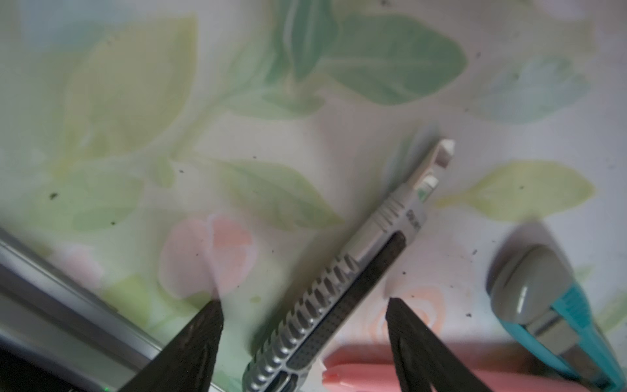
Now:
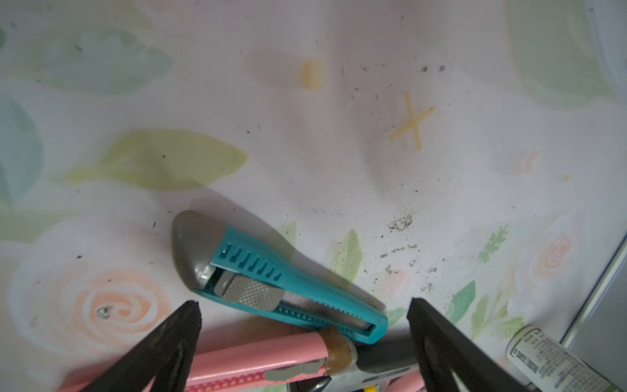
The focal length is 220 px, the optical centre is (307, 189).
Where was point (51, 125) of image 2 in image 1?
[451, 153]
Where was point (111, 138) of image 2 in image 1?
[490, 167]
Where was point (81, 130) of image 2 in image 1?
[471, 158]
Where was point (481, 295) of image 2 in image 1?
out of view
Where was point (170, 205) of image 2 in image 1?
[498, 235]
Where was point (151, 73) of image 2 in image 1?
[562, 101]
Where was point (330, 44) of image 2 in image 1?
out of view
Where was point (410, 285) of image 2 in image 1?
out of view
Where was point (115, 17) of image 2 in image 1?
[566, 41]
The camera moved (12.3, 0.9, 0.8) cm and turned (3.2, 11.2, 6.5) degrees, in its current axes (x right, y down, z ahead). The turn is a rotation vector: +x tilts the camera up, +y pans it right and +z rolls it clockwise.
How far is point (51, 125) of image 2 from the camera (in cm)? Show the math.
Match in image 1: (451, 153)
Lens distortion: small
Without the rotation = (451, 153) rotated by (-3.2, -11.2, -6.5) degrees = (391, 156)
Shift in x = 391 - 51 = 340 px
Pixels from centre = 391 - 307 = 84 px
Depth = (focal length × move right - pixels from centre × move ahead) / shift = (220 × 12.3 - 84 × 0.8) / 340 = (2706 - 67.2) / 340 = 2638.8 / 340 = 7.8 cm
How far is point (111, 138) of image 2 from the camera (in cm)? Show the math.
Match in image 1: (490, 167)
Lens distortion: small
Without the rotation = (490, 167) rotated by (-3.2, -11.2, -6.5) degrees = (424, 166)
Shift in x = 424 - 111 = 313 px
Pixels from centre = 424 - 307 = 117 px
Depth = (focal length × move right - pixels from centre × move ahead) / shift = (220 × 12.3 - 117 × 0.8) / 313 = (2706 - 93.6) / 313 = 2612.4 / 313 = 8.3 cm
